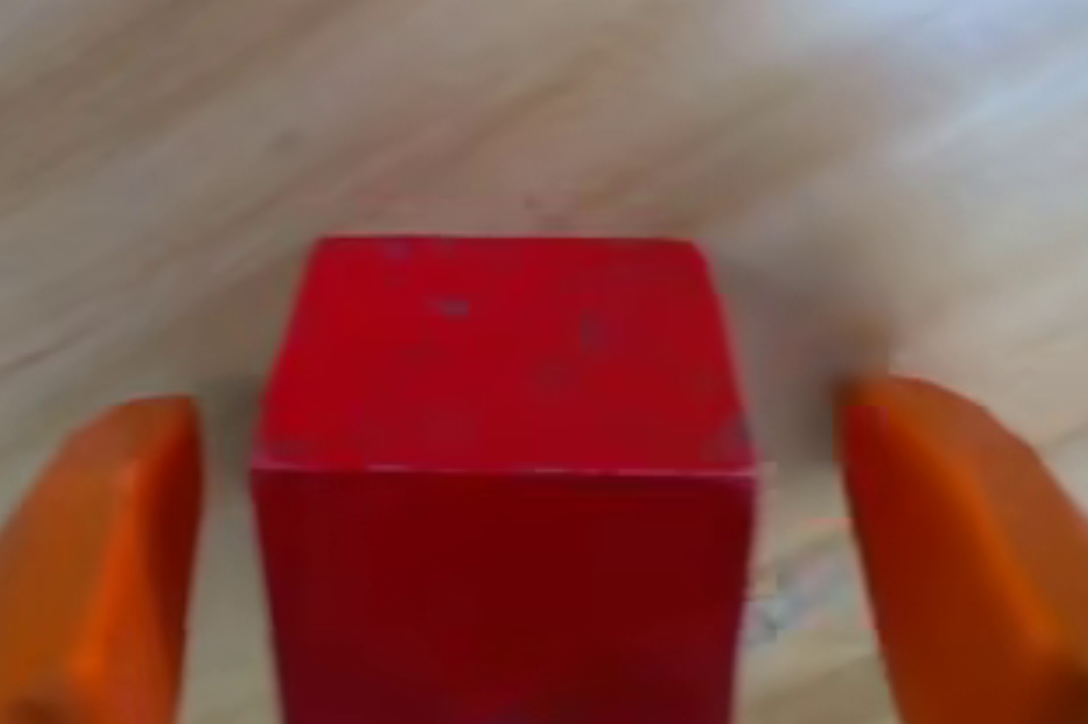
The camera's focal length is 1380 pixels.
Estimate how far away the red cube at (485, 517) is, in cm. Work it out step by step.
Physical size ≈ 4.0 cm
Opposite edges: (257, 517), (753, 517)
Apparent size = 753 − 257 = 496 px
Distance = focal length × physical size ÷ apparent size = 1380 × 4.0 ÷ 496 = 11.1 cm
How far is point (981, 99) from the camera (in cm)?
13.0
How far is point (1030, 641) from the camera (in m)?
0.104
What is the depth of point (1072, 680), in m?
0.100
